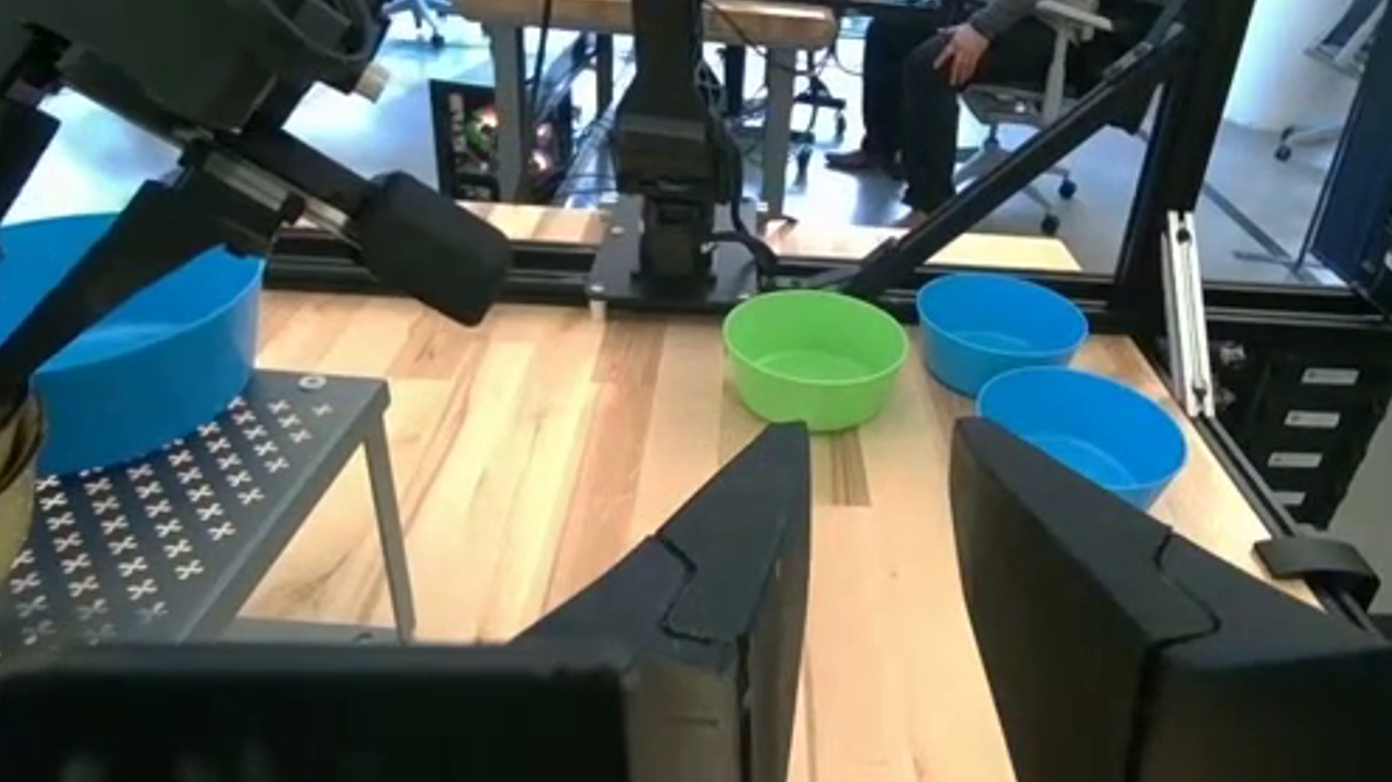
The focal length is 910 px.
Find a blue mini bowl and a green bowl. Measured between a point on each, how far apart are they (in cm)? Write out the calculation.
Blue mini bowl: at (1064, 409), depth ≈ 57.0 cm
Green bowl: at (819, 350), depth ≈ 63.4 cm
Offset in the image plane ≈ 15.6 cm
Depth offset = 63.4 − 57.0 = 6.4 cm
Straight-line distance = √(offset in the image plane² + depth offset²) = √(15.6² + 6.4²) = 16.9 cm
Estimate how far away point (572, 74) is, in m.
2.583
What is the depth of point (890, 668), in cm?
41.6
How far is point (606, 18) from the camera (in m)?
1.762
